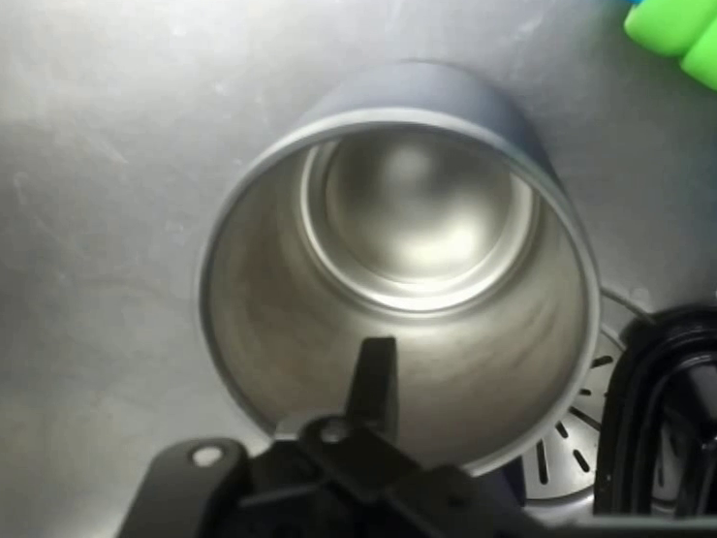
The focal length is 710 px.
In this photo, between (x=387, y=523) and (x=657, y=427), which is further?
(x=657, y=427)

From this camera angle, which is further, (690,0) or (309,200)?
(309,200)

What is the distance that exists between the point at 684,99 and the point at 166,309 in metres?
0.195

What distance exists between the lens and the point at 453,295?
9.38 inches

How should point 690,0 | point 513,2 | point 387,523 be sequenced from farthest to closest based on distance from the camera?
point 513,2
point 690,0
point 387,523

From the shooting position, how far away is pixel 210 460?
0.357 feet

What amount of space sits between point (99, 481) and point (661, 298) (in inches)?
9.16

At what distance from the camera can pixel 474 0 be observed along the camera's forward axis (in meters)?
0.217

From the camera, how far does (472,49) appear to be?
222 millimetres

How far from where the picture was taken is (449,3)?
0.218m

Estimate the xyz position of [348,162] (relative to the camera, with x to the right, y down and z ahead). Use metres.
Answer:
(-0.003, -0.035, 0.234)

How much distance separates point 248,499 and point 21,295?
0.201 m

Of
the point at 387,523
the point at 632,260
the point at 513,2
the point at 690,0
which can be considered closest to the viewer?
the point at 387,523

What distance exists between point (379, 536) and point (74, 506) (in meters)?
0.253

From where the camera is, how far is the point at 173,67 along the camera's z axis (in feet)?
0.789

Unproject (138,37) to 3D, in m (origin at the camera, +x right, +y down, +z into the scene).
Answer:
(-0.069, -0.073, 0.239)

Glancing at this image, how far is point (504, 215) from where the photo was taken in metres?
0.231

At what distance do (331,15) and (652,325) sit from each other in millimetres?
151

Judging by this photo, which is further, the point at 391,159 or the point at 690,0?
the point at 391,159

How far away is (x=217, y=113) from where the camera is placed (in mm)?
244

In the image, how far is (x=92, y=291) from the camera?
10.83 inches

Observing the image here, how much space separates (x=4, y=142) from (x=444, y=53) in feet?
0.496

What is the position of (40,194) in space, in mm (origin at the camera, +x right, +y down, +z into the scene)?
(-108, -26, 265)
